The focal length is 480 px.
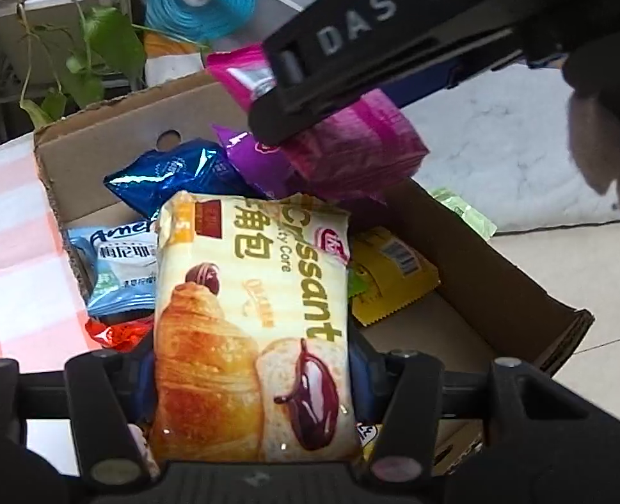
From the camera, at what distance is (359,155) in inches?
6.59

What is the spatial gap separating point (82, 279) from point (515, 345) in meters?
0.236

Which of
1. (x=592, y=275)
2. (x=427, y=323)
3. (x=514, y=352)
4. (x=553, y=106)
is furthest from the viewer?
(x=592, y=275)

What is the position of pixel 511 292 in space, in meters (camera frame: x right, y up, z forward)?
(0.110, -0.023, 0.242)

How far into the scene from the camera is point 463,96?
0.548 metres

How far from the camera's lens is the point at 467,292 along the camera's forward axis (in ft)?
0.887

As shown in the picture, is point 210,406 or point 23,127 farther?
point 23,127

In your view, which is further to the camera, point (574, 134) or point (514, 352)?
point (514, 352)

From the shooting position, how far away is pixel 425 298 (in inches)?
11.36

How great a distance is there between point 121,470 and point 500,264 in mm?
224

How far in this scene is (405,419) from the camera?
0.259 ft

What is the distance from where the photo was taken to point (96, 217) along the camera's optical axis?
316mm

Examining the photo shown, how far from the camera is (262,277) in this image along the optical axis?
5.21 inches

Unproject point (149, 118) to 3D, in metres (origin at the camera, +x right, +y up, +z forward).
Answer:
(-0.109, 0.091, 0.304)

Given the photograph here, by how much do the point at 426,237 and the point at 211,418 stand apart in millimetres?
207

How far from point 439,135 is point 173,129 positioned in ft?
1.249

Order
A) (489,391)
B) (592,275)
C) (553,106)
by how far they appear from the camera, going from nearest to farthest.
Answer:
1. (489,391)
2. (553,106)
3. (592,275)

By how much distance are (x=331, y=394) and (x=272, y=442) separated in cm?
2.0

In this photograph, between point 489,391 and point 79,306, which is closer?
point 489,391

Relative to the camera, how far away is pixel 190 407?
104 millimetres

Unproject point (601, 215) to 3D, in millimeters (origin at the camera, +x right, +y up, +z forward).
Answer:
(557, 58, 783)

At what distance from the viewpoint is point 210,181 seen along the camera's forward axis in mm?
275

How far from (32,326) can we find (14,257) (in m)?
0.069
